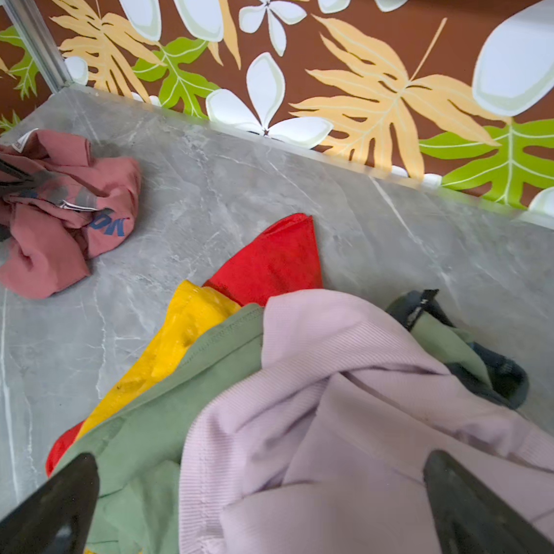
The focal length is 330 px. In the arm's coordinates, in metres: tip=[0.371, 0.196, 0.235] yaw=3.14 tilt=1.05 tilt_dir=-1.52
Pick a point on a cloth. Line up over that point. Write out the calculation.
Cloth: at (55, 246)
Going straight down, the gripper lands at: (271, 489)
Gap right in the picture ≈ -0.250 m
Gap up in the picture ≈ 0.239 m
Picture right, in the arm's axes = (cos(yaw), sin(yaw)) = (cos(3.14), sin(3.14)) = (-1.000, 0.002)
Picture up, in the arm's axes = (-sin(yaw), cos(yaw)) = (-0.002, -1.000)
Move = gap right * picture right + gap up * picture up = -0.250 * (-1.000, 0.002) + 0.239 * (-0.002, -1.000) = (0.250, -0.239) m
Goal = tip + move = (0.371, 0.196) + (0.250, -0.239) = (0.621, -0.043) m
Length of the move = sqrt(0.250^2 + (-0.239)^2) = 0.346 m
Lined up to begin with (within 0.02 m)? 0.346 >= 0.02, so no
